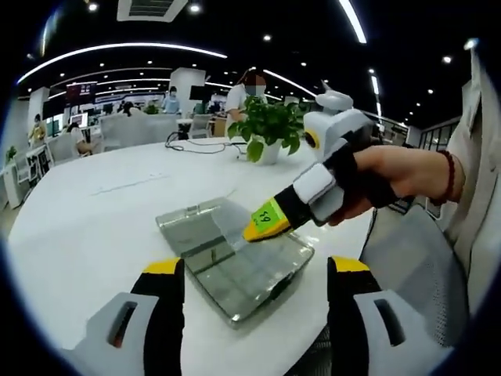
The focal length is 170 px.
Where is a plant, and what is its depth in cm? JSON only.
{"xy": [275, 121], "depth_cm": 62.8}
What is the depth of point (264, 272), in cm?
23.5
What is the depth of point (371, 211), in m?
0.461
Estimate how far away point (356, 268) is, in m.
0.082
